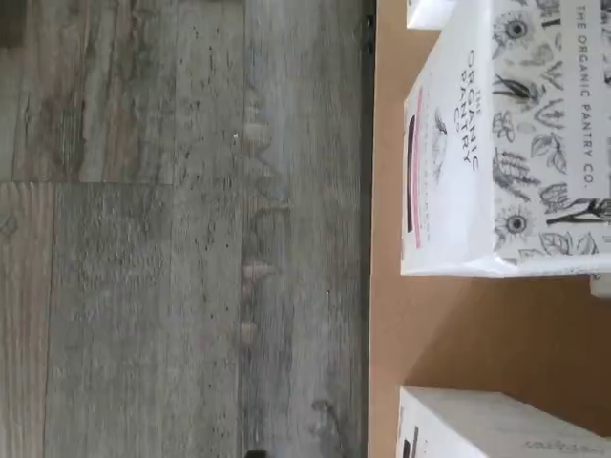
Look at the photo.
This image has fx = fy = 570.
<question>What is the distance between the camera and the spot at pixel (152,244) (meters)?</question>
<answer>Roughly 0.445 m.</answer>
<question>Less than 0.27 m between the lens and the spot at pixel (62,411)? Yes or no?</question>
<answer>No.</answer>
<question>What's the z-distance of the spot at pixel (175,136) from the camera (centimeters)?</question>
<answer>Roughly 45.5 cm.</answer>
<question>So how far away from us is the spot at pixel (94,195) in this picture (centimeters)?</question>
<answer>Roughly 44.7 cm.</answer>
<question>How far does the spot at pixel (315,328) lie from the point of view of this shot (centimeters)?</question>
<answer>Roughly 44.7 cm.</answer>
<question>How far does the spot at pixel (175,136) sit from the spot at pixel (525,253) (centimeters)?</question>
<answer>Roughly 32.5 cm.</answer>
